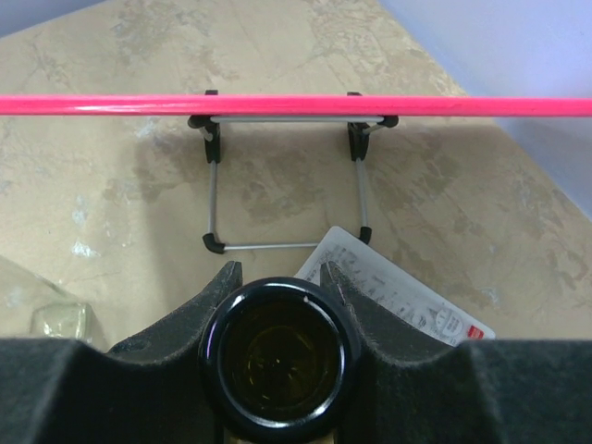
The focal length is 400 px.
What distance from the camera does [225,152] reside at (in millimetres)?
427

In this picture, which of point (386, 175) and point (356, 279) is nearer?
point (356, 279)

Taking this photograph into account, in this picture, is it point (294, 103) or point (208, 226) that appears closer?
point (294, 103)

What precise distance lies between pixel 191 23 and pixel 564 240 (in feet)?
1.621

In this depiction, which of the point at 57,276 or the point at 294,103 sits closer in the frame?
the point at 294,103

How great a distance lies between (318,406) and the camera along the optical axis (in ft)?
0.253

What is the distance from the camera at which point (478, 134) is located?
1.472 feet

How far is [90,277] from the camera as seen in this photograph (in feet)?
1.200

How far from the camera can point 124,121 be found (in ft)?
1.448

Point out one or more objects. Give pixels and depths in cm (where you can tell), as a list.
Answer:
- dark glass wine bottle (279, 360)
- pink-edged whiteboard (73, 104): 12.7 cm

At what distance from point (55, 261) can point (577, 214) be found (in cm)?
51.6

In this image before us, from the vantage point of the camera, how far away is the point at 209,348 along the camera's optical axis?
73mm

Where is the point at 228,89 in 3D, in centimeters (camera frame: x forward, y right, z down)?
(46.5, -7.9, -15.3)

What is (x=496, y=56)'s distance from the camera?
0.423m

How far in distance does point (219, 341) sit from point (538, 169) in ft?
1.488

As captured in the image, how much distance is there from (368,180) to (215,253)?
0.172 metres

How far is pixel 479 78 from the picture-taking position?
0.454m

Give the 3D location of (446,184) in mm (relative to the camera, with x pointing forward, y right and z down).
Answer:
(420, 155, -39)
